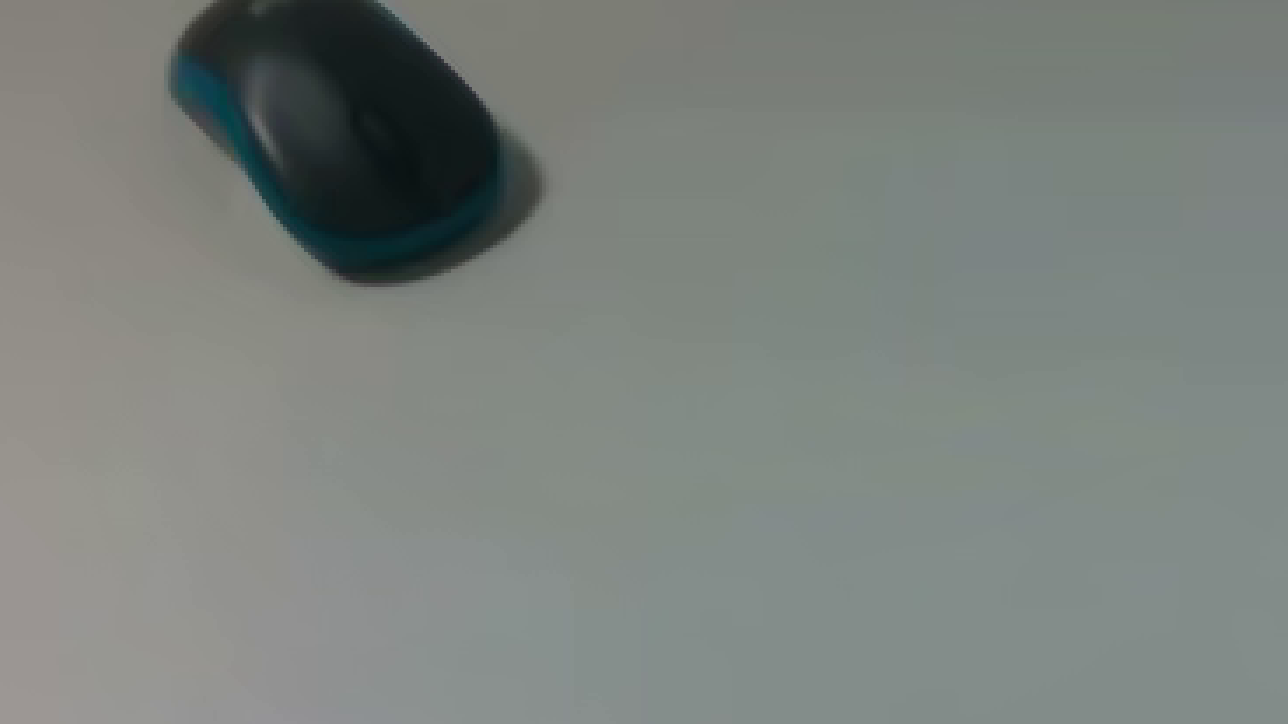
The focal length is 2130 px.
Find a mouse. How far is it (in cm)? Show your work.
Pixel: (362, 134)
Endpoints: (220, 1), (460, 241)
Apparent span = sqrt((460 - 220)^2 + (241 - 1)^2) = 339 px
Real span: about 7.9 cm
Depth = focal length * real span / apparent span = 2130 * 7.9 / 339 = 49.6 cm
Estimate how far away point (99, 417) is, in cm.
50.0
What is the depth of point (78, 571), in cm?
47.1
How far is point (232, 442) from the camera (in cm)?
49.6
